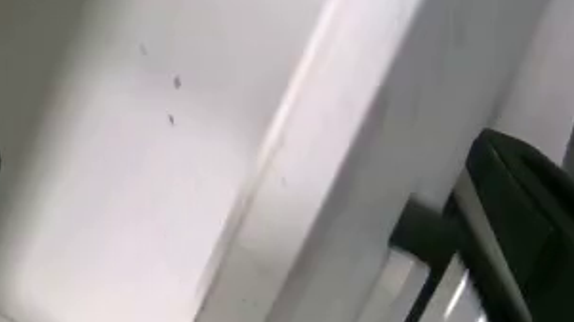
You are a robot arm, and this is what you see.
From the viewpoint of this photo, the surface at <39, 252> is 40.8 centimetres away.
The surface at <128, 250> has a depth from the camera of 39.0 centimetres.
The estimated depth of the surface at <256, 46> from the camera is 37.8 centimetres.
In camera coordinates, the surface at <559, 252> has a depth of 11.0 centimetres.
Of the surface at <107, 321> and the surface at <555, 294>, nearest the camera position is the surface at <555, 294>.
Looking through the camera, the surface at <14, 260> is about 41.2 centimetres away.
